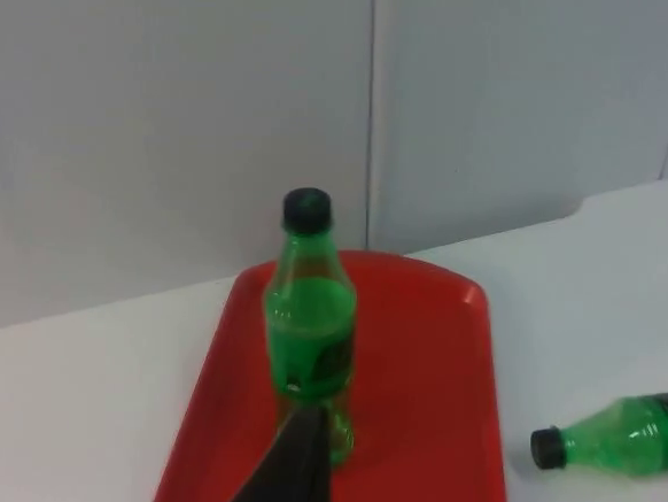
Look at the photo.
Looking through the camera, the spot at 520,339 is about 66.6 cm away.
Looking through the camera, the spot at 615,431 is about 51.9 cm away.
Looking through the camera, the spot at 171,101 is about 60.3 cm away.
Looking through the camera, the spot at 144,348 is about 65.5 cm away.
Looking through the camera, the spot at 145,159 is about 62.7 cm away.
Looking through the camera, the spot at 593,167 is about 83.7 cm away.
